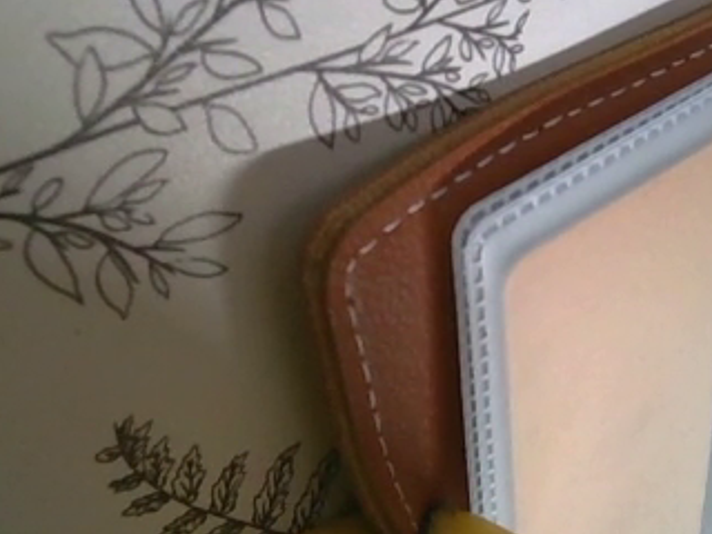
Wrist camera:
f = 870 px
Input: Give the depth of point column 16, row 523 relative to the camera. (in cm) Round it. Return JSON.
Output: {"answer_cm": 7}
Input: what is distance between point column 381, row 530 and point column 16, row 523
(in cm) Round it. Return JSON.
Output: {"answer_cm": 3}
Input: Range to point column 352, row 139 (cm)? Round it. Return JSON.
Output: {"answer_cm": 7}
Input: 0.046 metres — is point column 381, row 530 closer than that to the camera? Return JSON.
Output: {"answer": false}
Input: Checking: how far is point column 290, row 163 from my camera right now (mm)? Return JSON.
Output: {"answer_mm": 67}
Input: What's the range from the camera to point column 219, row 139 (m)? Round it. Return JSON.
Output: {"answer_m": 0.06}
